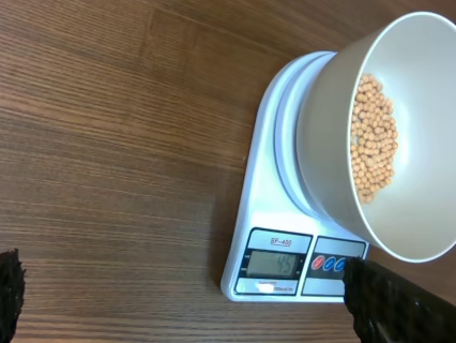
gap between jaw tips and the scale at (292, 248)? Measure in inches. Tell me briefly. 8.3 inches away.
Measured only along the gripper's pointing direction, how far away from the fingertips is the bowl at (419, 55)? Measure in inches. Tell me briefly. 8.1 inches more.
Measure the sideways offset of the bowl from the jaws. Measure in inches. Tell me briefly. Probably 7.0 inches to the right.
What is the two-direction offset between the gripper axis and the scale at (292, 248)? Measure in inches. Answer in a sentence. You'd move 3.3 inches to the right and 4.9 inches down.
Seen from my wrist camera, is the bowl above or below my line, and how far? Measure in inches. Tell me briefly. Roughly 0.8 inches up.
